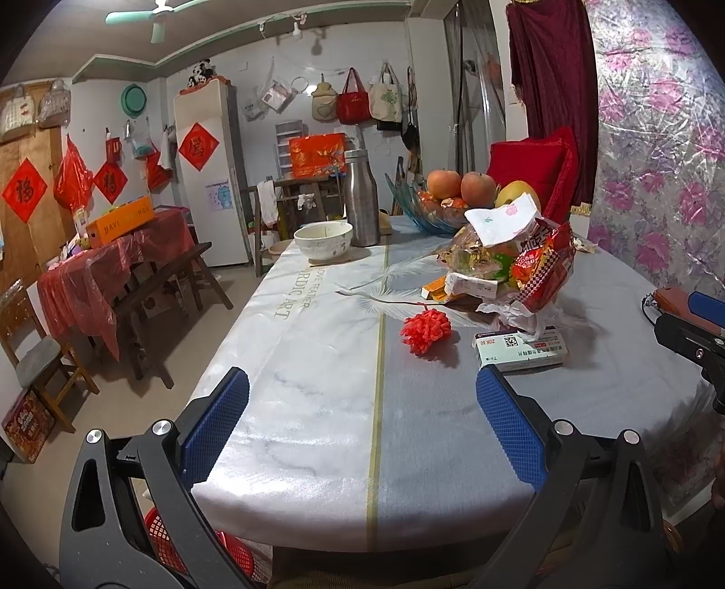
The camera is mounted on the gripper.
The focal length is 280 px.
Order point (154,249) and point (391,167) by distance to the camera: which is closest?
Answer: point (154,249)
Estimate how far from the lens point (462,491) is. Measure in centimetres. No need to be exact. Spell it out.
Answer: fifteen centimetres
I want to know how far point (440,295) is from the camera. Measure in centimetres. No need to be exact. Spell it out.
Answer: thirty-seven centimetres
Please tell me the depth of point (264,234) as seen from the camera. Measure in centimetres. No need to be exact. Spell it out.
Answer: two hundred fifteen centimetres
